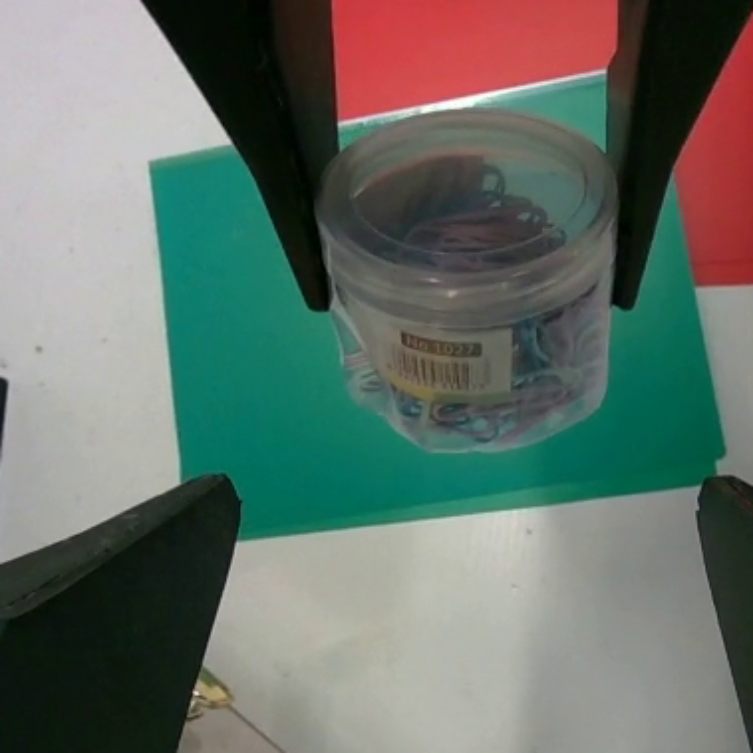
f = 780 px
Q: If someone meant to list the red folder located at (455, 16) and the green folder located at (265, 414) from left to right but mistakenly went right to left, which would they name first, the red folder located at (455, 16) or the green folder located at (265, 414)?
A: The red folder.
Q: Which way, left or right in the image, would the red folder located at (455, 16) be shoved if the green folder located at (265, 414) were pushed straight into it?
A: Right.
